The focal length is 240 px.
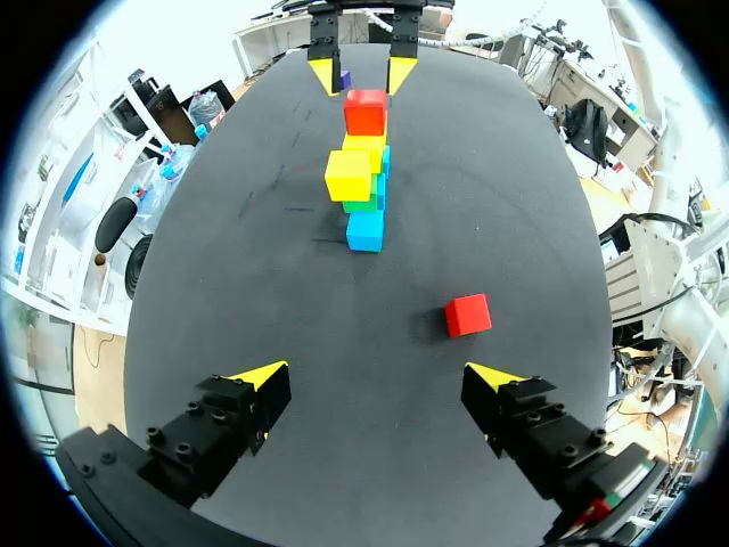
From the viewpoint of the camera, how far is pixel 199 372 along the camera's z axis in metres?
0.196

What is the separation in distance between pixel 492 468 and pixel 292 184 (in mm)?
390

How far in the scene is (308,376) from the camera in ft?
0.653

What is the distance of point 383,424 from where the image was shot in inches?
7.26

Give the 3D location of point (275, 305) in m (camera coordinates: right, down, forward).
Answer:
(-0.098, 0.027, 0.219)

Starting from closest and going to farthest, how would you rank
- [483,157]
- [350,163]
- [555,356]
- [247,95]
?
1. [350,163]
2. [555,356]
3. [483,157]
4. [247,95]

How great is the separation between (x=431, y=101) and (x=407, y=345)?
1.266 ft

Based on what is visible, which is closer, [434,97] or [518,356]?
[518,356]

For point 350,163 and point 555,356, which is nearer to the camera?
point 350,163

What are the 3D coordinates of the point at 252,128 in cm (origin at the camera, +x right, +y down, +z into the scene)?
(-21.0, -25.7, 31.1)

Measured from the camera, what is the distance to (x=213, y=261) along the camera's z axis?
23.5 cm

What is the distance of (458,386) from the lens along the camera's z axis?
193 mm

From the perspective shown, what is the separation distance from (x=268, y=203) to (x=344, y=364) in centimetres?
20.1

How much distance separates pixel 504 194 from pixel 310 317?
0.267 meters

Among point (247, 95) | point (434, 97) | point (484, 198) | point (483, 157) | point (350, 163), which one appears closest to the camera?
point (350, 163)

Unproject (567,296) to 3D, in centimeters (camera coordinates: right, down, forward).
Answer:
(22.6, 2.1, 21.5)

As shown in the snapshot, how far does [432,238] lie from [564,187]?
0.259 meters

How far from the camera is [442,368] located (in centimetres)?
19.9

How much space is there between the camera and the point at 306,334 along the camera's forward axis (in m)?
0.211

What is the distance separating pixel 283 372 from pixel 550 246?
30.2 cm

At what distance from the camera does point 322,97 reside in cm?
33.0

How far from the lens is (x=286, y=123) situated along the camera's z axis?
1.009 feet

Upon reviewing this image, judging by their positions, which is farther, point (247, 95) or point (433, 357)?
point (247, 95)
